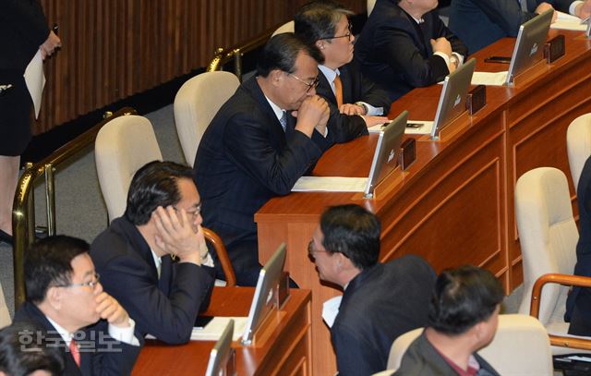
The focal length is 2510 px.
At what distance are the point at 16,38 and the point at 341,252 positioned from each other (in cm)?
417

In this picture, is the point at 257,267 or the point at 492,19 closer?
the point at 257,267

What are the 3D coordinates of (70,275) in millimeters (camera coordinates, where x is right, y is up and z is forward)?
(-658, -257, 7336)

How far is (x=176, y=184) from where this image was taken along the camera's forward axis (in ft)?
27.8

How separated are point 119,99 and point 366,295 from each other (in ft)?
26.9

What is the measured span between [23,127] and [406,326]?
4.51 meters

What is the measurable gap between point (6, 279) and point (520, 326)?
4974 mm

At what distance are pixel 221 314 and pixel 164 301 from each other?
0.60m

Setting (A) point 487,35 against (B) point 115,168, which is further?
(A) point 487,35

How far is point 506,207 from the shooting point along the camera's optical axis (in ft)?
40.9

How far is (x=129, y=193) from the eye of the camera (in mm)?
8445

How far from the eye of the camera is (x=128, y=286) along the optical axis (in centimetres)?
802

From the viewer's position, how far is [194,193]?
8.54m

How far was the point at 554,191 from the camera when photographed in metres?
9.88

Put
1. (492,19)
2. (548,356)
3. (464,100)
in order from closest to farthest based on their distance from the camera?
1. (548,356)
2. (464,100)
3. (492,19)

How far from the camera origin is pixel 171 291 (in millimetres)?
8414

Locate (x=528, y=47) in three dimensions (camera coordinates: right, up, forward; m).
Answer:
(1.20, 0.72, 12.94)

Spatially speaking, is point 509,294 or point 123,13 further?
point 123,13

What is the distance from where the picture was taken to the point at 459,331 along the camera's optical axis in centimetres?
716

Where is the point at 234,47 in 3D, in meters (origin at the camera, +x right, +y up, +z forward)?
(-0.34, 0.77, 13.80)

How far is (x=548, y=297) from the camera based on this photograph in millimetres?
9750

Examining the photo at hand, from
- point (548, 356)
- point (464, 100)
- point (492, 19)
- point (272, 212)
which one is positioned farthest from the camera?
point (492, 19)

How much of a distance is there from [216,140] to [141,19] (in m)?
5.81
